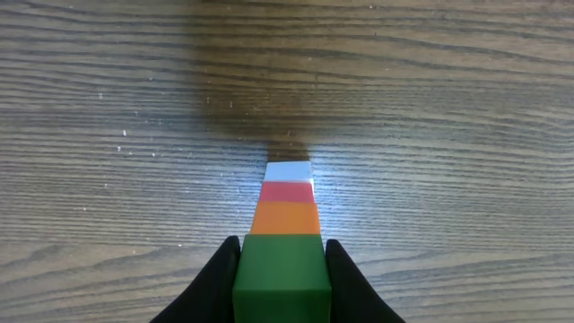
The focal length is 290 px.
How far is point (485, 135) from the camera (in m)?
0.17
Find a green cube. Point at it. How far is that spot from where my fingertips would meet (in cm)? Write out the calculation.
Where the fingertips would meet: at (286, 254), depth ≈ 9.9 cm
Green cube: at (282, 288), depth ≈ 7.3 cm
Ahead = object depth - fingertip depth = 7.3 - 9.9 = -2.6 cm
Right of the fingertips ≈ -0.1 cm
Down from the fingertips ≈ 0.0 cm
Total distance = √(ahead² + right² + down²) = √((-2.6)² + (-0.1)² + 0.0²) = 2.6 cm
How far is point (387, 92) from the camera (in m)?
0.16
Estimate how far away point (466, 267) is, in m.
0.20
